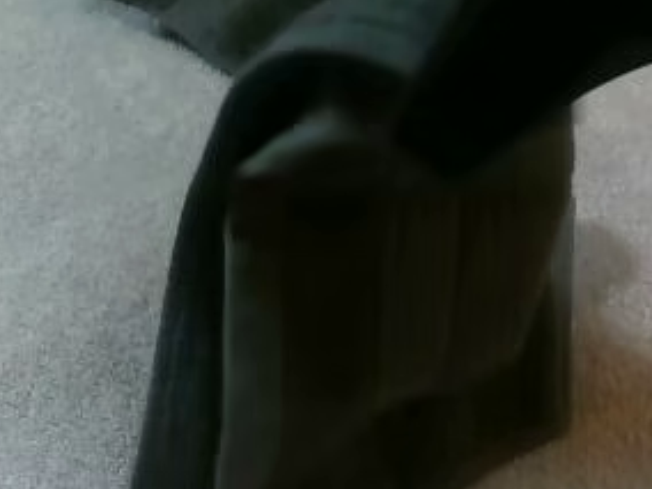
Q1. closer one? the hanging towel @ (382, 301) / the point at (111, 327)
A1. The hanging towel @ (382, 301)

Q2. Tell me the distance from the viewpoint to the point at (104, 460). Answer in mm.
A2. 486 mm

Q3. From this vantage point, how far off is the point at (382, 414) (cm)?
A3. 43.0 cm

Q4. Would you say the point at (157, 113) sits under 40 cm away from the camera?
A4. No

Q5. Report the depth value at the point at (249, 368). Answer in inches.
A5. 14.8 in

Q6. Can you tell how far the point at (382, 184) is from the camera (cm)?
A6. 34.9 cm

